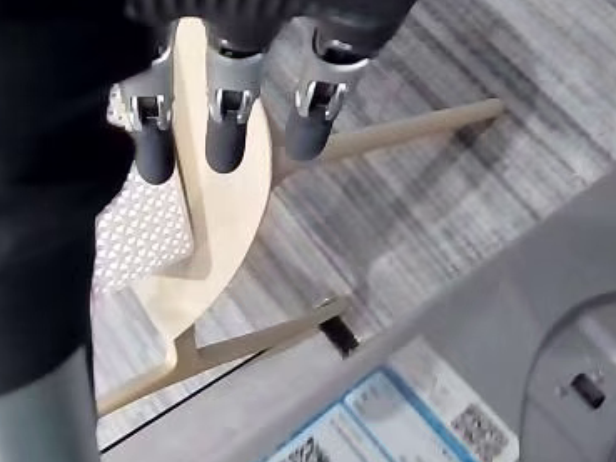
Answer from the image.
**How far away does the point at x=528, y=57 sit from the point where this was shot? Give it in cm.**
63.0

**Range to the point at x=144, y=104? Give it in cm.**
15.7

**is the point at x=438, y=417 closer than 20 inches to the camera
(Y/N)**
Y

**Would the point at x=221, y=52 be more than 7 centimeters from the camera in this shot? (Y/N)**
Y

